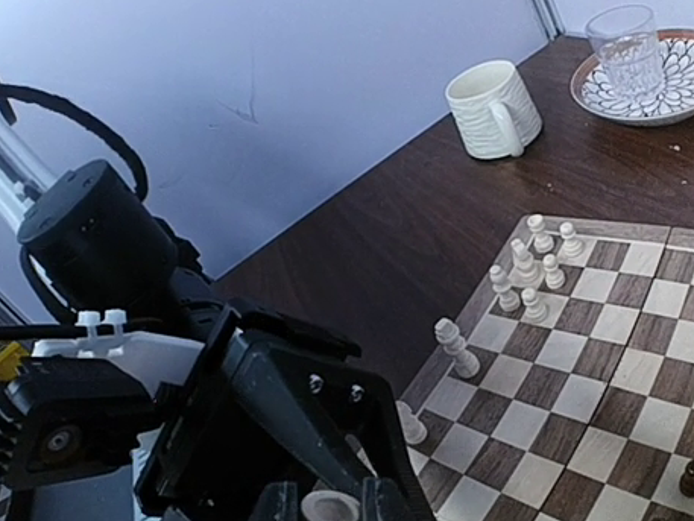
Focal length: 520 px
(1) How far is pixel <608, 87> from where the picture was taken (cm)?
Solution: That's 54.9 cm.
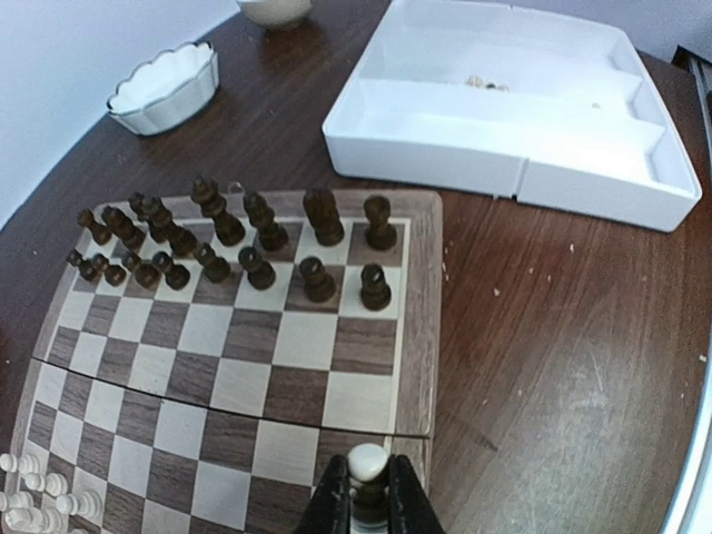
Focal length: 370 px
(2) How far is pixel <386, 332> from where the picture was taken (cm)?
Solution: That's 18.5 cm.
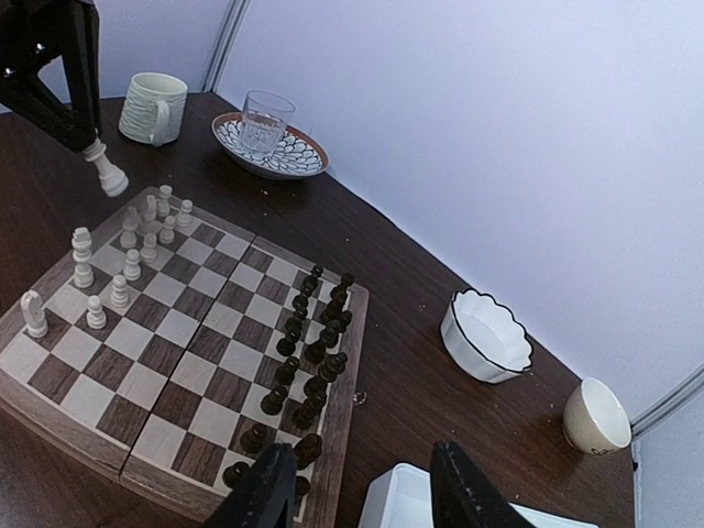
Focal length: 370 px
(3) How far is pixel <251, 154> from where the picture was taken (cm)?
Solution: That's 57.2 cm.
